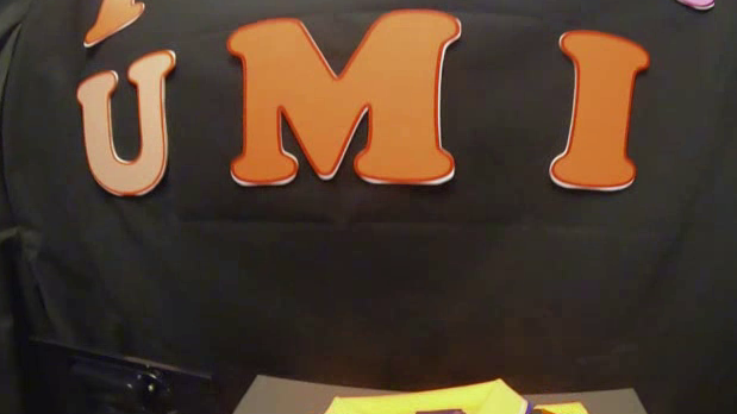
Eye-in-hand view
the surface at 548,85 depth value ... 59 cm.
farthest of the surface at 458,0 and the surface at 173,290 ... The surface at 173,290.
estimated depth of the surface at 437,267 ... 68 cm.
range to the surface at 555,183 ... 62 cm.
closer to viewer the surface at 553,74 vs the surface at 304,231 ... The surface at 553,74.
